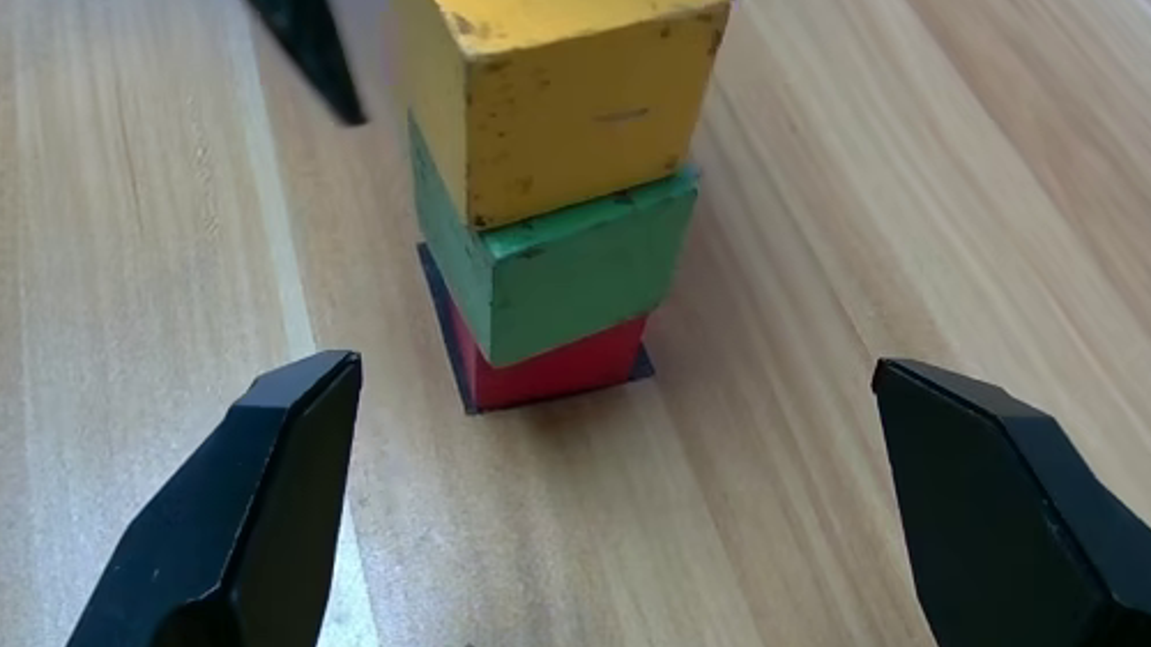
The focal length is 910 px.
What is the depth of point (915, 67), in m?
0.29
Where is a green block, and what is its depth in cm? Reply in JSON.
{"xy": [551, 279], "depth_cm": 16.3}
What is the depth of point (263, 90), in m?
0.27
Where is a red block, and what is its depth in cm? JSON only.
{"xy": [597, 360], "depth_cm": 21.5}
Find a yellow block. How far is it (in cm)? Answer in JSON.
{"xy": [558, 8], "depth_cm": 12.3}
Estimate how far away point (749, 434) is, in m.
0.22
